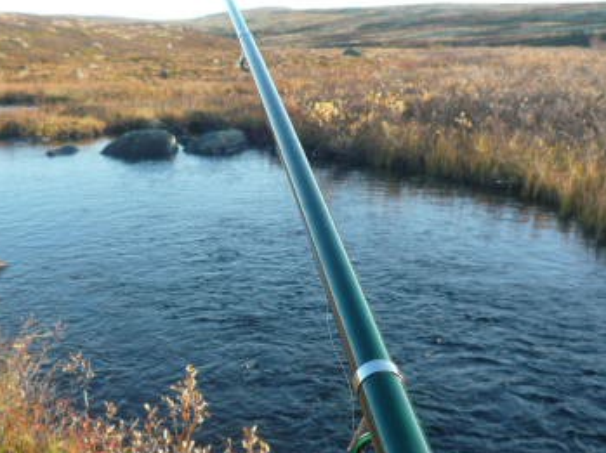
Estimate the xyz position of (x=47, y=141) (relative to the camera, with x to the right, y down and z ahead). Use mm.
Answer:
(-12408, -4132, 30837)

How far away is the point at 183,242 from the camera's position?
15.6 m

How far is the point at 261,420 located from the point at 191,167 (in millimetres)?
17190

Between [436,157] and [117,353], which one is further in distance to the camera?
[436,157]

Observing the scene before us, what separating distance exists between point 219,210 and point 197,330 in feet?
26.1

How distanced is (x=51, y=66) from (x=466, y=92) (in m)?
56.9

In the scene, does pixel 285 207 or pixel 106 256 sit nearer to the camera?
pixel 106 256

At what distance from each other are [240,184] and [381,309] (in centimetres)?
1111

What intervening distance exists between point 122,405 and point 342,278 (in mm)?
7799

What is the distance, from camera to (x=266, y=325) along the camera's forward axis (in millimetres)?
10997

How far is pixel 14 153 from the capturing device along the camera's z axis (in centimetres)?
2781

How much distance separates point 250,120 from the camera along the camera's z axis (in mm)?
30198

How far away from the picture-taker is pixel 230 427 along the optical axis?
802 cm

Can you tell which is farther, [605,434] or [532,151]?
[532,151]

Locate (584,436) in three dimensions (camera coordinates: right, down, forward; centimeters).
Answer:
(332, 250, 789)

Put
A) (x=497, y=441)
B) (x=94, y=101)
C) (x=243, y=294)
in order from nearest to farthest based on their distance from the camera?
(x=497, y=441)
(x=243, y=294)
(x=94, y=101)

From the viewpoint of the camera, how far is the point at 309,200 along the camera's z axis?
1838mm

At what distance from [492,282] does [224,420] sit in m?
6.55

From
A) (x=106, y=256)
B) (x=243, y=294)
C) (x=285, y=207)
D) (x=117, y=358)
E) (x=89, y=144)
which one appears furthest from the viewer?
(x=89, y=144)

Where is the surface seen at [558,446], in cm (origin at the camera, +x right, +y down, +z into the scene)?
(295, 257, 768)

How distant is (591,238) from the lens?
15.0 m

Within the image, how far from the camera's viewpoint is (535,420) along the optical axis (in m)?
8.20

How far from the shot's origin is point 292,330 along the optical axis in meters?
10.9
